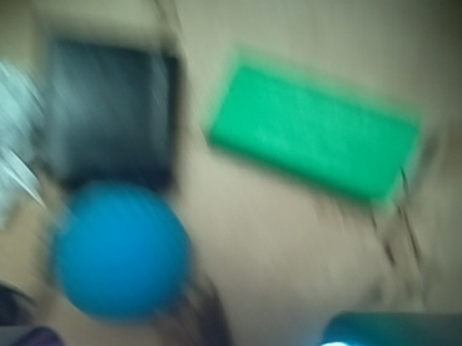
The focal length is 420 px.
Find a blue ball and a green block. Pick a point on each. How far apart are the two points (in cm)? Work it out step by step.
Blue ball: at (120, 248), depth ≈ 11.0 cm
Green block: at (326, 133), depth ≈ 12.3 cm
Offset across the image ≈ 6.8 cm
Depth offset = 12.3 − 11.0 = 1.3 cm
Total distance = √(offset across the image² + depth offset²) = √(6.8² + 1.3²) = 6.9 cm
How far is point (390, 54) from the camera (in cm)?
13.3
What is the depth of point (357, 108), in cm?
12.2
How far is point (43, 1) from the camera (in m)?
0.151
